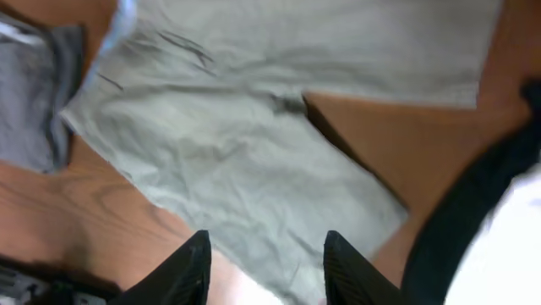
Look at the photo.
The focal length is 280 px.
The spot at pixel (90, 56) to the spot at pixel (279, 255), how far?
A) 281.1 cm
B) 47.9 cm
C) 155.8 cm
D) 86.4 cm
B
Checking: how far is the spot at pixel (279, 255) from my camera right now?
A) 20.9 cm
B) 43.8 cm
B
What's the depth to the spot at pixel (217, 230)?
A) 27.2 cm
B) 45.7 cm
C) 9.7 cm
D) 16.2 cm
B
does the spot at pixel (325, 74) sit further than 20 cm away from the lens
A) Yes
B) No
A
